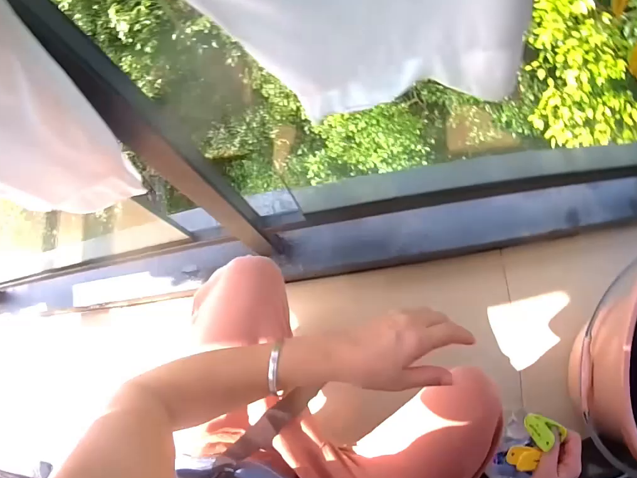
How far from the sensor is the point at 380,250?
2.420 ft

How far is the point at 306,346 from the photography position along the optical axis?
0.325 m

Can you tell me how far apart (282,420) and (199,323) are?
191mm

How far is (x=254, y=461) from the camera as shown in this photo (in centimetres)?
42.5

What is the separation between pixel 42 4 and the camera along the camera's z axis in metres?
0.199

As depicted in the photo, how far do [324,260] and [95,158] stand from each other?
514 mm

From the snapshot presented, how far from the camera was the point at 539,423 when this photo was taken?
1.125 feet

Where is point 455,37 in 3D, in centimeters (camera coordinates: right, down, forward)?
(10.2, -14.1, 23.5)

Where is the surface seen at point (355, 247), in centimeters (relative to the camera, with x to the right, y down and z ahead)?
(7.1, 1.5, 75.0)

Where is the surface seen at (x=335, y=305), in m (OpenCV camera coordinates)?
(0.036, 0.137, 0.798)

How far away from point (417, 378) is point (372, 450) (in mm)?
210

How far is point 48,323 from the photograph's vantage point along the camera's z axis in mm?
876

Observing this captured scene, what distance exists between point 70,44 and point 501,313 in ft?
2.637

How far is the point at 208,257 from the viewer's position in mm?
805

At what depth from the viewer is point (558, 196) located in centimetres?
66.4

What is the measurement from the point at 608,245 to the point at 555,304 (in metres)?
0.173

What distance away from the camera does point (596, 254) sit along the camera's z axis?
643 mm
